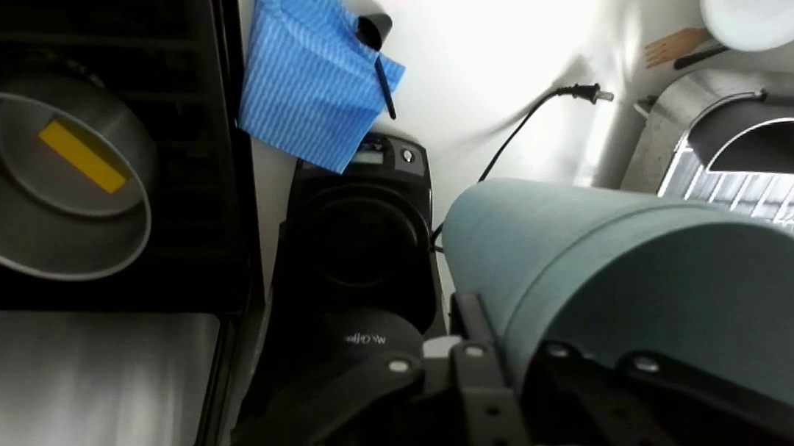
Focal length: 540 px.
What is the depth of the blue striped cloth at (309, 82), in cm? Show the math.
Physical size ≈ 15.0 cm
Edge pixels: (245, 73), (393, 94)
Apparent size = sqrt((393 - 245)^2 + (94 - 73)^2) = 149 px
Distance from the camera = focal length * physical size / apparent size = 540 * 15.0 / 149 = 54.4 cm
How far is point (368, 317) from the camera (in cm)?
44.0
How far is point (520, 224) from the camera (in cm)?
16.4
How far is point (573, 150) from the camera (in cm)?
62.2
